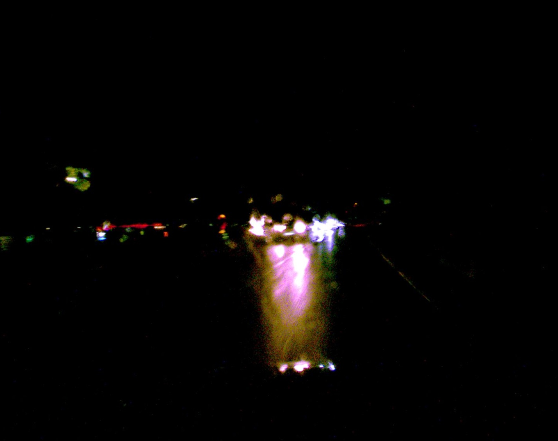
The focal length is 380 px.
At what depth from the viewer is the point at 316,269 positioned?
36.6 ft

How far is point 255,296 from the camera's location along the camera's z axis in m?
7.74

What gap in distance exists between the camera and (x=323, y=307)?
6739mm

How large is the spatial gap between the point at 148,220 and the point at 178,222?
11024 millimetres

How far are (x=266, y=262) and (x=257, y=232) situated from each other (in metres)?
27.9

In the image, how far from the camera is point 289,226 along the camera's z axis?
26.8 m

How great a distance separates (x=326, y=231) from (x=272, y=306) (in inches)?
1712

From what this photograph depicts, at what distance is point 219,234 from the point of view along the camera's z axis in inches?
888

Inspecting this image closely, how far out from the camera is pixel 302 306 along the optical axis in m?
6.78

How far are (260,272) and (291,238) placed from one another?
626 inches

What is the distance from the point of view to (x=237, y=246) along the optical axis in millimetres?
21119

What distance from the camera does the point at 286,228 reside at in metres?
26.8

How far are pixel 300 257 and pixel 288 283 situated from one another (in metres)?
5.98

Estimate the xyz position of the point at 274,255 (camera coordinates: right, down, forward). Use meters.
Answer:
(-0.18, 1.41, 15.55)

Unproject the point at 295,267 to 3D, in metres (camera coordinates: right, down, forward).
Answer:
(0.54, 1.44, 11.85)

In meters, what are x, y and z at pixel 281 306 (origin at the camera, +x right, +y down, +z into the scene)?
(0.06, 1.52, 6.81)

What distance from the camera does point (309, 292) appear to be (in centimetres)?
779
